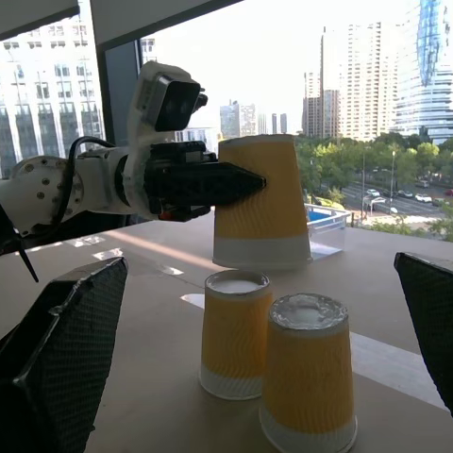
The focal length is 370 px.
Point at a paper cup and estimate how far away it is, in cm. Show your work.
Location: (308, 415)
Edge pixels: (264, 373), (351, 373)
Span in the image = 351 - 264 = 87 px
True span: about 5.6 cm
Depth = focal length * true span / span in the image = 370 * 5.6 / 87 = 23.8 cm
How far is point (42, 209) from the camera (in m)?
0.30
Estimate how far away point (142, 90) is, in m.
0.28
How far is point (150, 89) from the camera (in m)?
0.28
